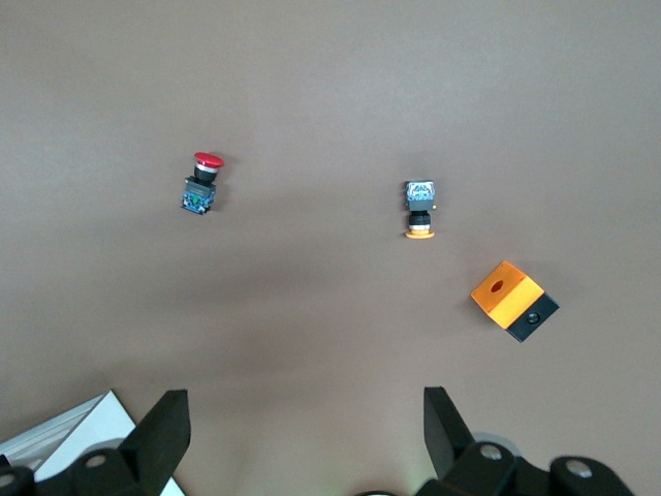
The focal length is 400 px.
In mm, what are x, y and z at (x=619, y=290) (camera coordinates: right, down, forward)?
(429, 62, 594)

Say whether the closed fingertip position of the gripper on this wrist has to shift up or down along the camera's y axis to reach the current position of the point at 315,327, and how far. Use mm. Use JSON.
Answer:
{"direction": "down", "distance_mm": 59}

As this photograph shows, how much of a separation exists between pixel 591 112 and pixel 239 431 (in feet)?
2.34

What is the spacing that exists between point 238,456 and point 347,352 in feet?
0.89

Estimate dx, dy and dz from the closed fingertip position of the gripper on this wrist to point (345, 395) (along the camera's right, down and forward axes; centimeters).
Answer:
(3.1, 17.6, 48.2)

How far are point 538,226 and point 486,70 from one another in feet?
0.75

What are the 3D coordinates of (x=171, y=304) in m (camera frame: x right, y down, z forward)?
(-0.245, 0.083, 0.607)

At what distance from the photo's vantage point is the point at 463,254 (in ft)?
1.91

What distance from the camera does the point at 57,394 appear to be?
648mm

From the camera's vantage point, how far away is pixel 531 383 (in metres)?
0.64

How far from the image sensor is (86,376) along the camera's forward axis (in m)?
0.64

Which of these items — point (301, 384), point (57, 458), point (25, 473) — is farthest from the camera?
point (301, 384)

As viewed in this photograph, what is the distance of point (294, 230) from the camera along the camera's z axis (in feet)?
1.89

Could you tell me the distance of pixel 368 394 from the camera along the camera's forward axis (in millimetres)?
645

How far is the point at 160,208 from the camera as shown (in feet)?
1.87

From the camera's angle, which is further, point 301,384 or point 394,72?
point 301,384

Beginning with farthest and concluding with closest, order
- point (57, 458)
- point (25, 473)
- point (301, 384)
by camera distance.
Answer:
point (301, 384)
point (57, 458)
point (25, 473)

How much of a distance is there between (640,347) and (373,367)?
41.8cm

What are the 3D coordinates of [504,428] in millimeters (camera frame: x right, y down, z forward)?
(285, 297, 659)

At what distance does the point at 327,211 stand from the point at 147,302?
0.31 metres

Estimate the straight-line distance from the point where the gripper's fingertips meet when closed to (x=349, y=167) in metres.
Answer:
0.43

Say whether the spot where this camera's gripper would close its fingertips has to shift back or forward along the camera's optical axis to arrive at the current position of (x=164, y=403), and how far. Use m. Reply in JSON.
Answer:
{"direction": "back", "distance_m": 0.019}

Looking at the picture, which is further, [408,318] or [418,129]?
[408,318]

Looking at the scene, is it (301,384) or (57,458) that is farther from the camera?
(301,384)

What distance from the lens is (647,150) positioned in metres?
0.54

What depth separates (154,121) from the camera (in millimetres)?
539

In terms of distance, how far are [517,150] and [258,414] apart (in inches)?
22.27
